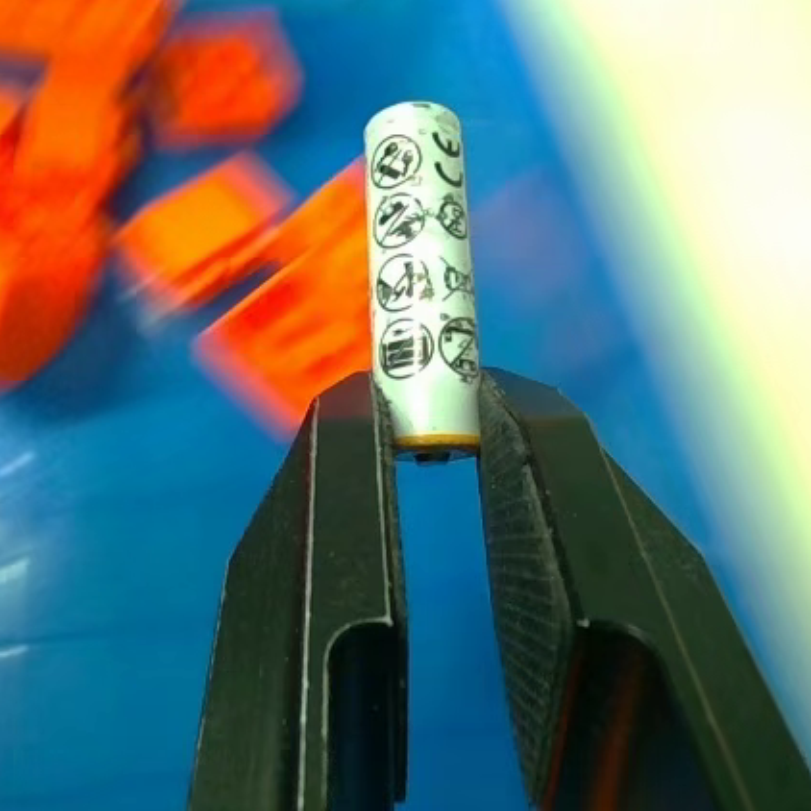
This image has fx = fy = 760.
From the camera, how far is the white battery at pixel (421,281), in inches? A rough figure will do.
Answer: Approx. 4 inches
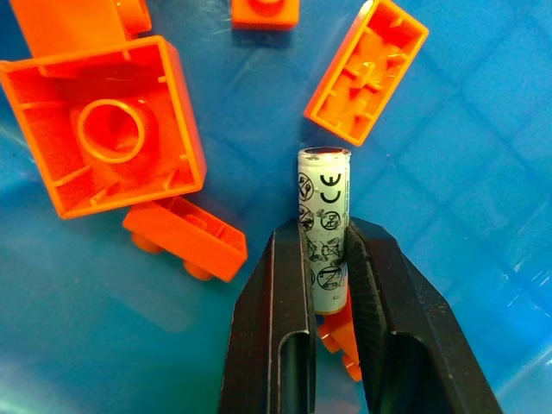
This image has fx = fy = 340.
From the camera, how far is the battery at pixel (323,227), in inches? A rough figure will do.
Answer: Approx. 4 inches
